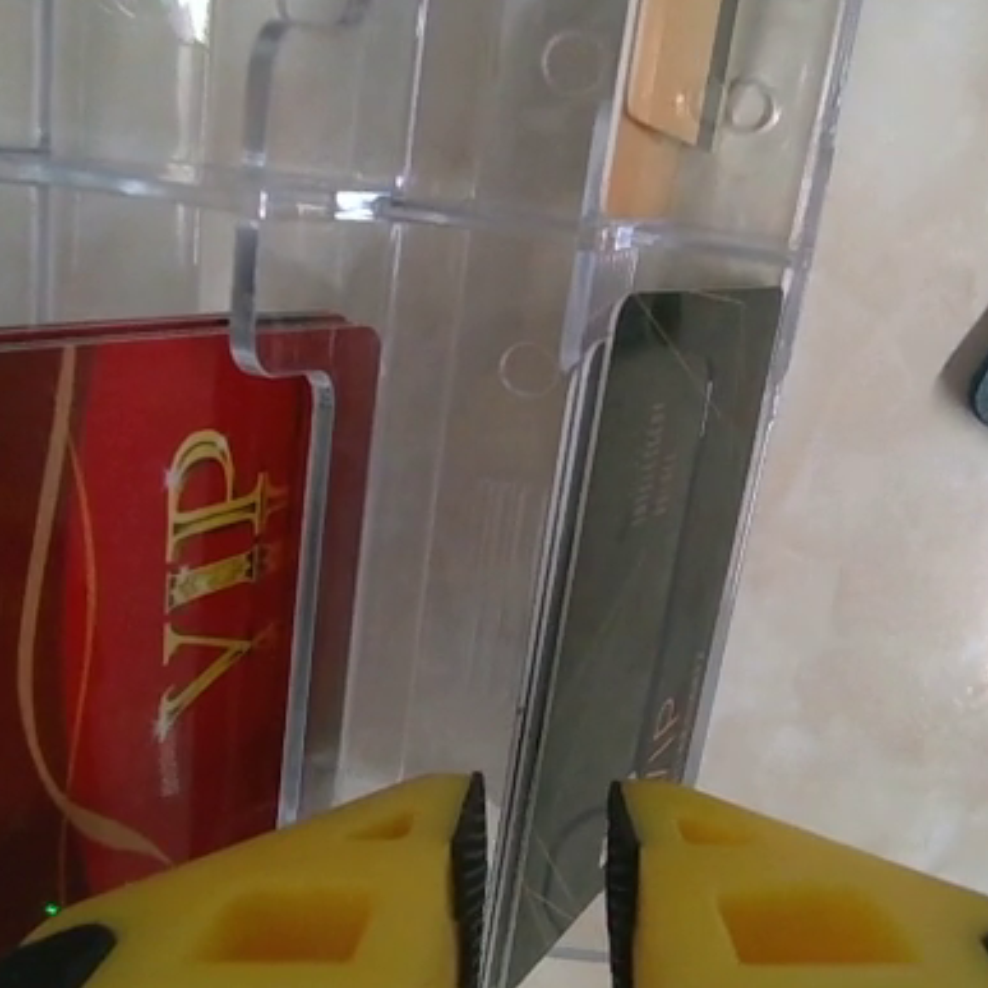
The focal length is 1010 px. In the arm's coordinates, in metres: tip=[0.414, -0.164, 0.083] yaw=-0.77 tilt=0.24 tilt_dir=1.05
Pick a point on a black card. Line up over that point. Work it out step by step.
Black card: pixel (647, 529)
Going straight down, the gripper lands at: (555, 757)
Gap right in the image: about 0.009 m
Gap up in the image: about 0.021 m
Image right, in the arm's axes = (cos(yaw), sin(yaw)) = (cos(-0.77), sin(-0.77)) = (0.718, -0.696)
Image up, in the arm's axes = (-sin(yaw), cos(yaw)) = (0.696, 0.718)
Move = gap right * image right + gap up * image up = 0.009 * (0.718, -0.696) + 0.021 * (0.696, 0.718) = (0.021, 0.009) m
Target = tip + move = (0.414, -0.164) + (0.021, 0.009) = (0.435, -0.155) m
Length of the move = sqrt(0.021^2 + 0.009^2) = 0.023 m
Lined up before moving (within 0.02 m)? 0.023 >= 0.02, so no
